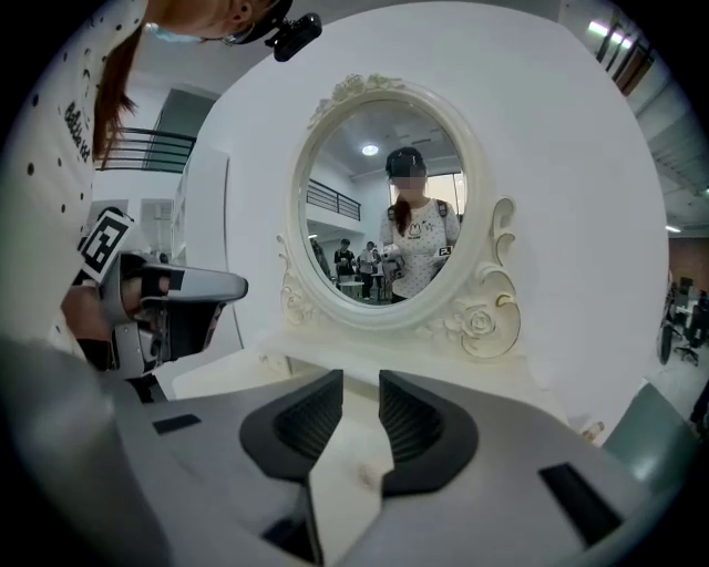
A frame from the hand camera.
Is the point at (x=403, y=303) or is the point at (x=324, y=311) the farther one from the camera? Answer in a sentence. Comparing the point at (x=324, y=311) and the point at (x=403, y=303), the more distant object is the point at (x=324, y=311).
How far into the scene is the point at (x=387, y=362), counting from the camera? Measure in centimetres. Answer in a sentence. The point at (x=387, y=362) lies at roughly 34.7 cm from the camera.
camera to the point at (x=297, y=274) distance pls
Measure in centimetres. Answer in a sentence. The camera sees the point at (x=297, y=274) at a depth of 50.3 cm.
